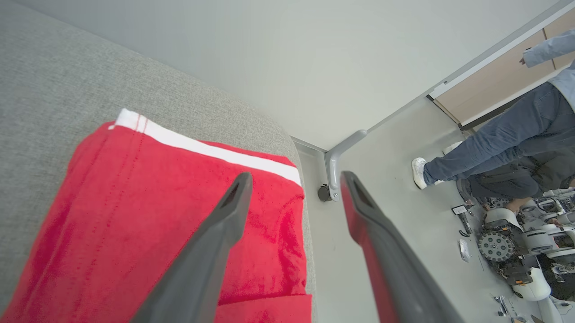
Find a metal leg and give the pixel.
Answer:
(335, 165)

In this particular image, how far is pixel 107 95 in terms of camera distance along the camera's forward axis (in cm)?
18.5

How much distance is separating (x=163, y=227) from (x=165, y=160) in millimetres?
44

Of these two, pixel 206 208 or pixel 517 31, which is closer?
pixel 206 208

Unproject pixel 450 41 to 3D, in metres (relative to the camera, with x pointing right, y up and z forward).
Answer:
(0.375, 0.274, 0.488)

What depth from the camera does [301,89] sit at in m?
0.594

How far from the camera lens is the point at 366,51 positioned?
50.8 cm

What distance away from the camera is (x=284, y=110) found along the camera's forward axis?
2.156 feet

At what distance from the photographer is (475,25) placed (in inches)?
18.02

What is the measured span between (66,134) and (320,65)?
499 mm

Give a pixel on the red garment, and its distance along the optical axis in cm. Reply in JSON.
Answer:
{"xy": [134, 216], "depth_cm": 11.4}

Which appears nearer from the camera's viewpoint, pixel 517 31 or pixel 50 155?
pixel 50 155

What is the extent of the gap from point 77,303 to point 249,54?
0.508 meters

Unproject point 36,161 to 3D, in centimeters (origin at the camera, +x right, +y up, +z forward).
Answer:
(-16.1, 0.0, 13.6)

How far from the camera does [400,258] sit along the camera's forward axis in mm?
62

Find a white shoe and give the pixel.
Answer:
(419,172)

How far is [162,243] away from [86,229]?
35mm

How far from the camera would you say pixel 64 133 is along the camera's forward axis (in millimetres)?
152

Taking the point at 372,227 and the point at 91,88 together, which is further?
the point at 91,88

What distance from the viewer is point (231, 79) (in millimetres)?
550
